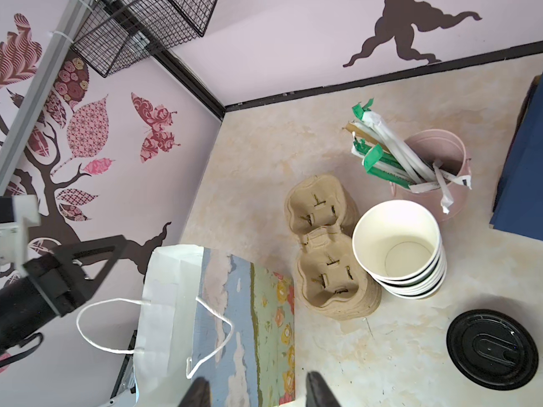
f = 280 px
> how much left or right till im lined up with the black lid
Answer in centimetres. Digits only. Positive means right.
30.6
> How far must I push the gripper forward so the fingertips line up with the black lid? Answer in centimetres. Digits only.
19.9
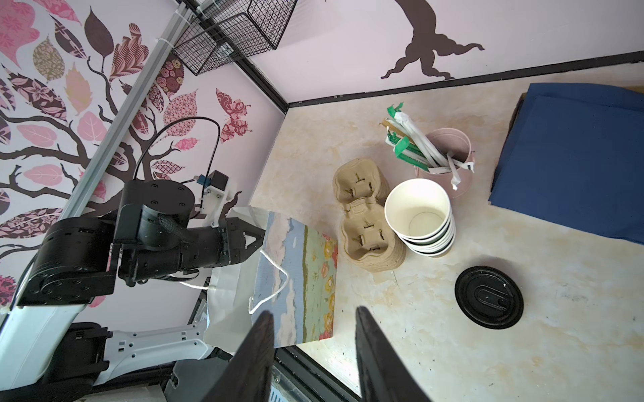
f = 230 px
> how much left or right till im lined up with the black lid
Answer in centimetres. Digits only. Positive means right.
29.5
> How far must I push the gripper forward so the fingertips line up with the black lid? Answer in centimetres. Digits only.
21.2
